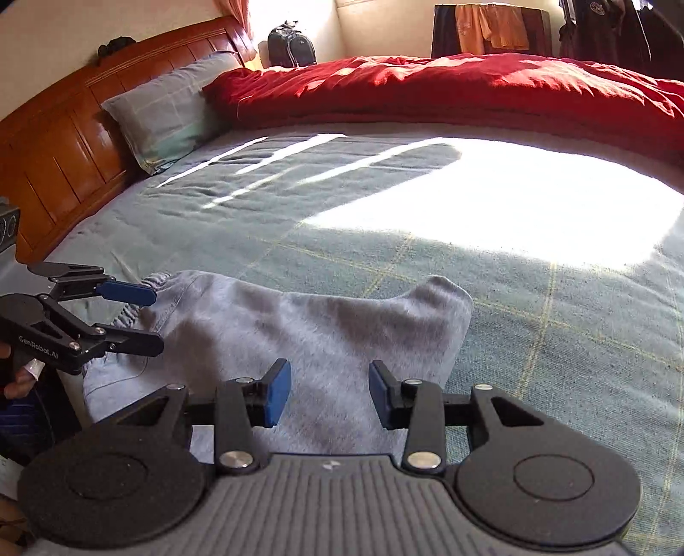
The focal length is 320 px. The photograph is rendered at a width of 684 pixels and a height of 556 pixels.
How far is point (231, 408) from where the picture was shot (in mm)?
76

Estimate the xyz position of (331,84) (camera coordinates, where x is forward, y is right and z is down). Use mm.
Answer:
(744, 1, -580)

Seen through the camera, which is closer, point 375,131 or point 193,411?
point 193,411

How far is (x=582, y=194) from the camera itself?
0.326 metres

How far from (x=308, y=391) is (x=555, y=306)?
0.715 ft

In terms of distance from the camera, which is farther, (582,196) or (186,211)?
(186,211)

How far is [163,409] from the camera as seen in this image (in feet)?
0.253

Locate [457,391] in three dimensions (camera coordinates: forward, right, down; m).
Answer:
(0.205, 0.088, 0.068)

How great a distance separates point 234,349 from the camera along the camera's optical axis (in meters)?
0.234

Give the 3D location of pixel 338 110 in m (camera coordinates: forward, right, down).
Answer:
(0.761, 0.018, -0.497)

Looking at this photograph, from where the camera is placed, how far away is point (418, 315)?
0.223 meters

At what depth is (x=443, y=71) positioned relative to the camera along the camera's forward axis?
586 millimetres

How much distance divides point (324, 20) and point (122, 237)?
7.492ft

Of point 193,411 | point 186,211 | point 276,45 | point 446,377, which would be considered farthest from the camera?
point 276,45

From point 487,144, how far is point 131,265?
67.2 centimetres

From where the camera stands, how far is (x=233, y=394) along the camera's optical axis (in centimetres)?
8.5

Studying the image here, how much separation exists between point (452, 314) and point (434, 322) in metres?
0.016

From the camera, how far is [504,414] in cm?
7.6

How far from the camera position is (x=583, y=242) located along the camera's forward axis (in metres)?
0.268

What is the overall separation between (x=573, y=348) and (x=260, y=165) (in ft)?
2.174

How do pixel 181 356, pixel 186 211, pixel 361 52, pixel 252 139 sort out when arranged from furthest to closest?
pixel 361 52
pixel 252 139
pixel 186 211
pixel 181 356

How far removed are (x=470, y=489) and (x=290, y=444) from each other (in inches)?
6.15

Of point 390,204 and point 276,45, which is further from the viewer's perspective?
point 276,45
